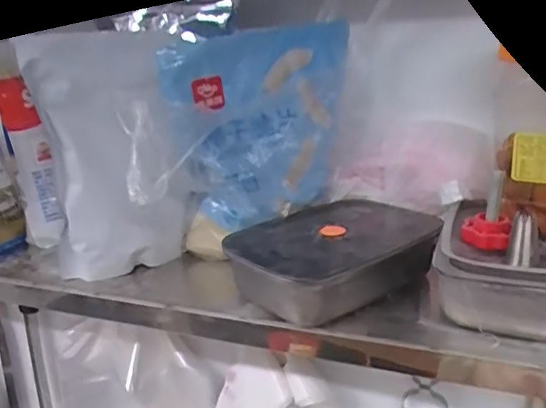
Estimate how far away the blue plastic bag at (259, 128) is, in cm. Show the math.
Edges: (251, 29), (251, 225)
True size ≈ 18.8 cm
Size in pixels = 225 - 29 = 196 px
Focal length ≈ 550 px
Distance = focal length · true size / size in pixels = 550 · 18.8 / 196 = 52.8 cm
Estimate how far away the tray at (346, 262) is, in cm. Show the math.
Edges: (239, 290), (443, 223)
True size ≈ 19.5 cm
Size in pixels = √((443 - 239)² + (290 - 223)²) = 215 px
Distance = focal length · true size / size in pixels = 550 · 19.5 / 215 = 49.9 cm
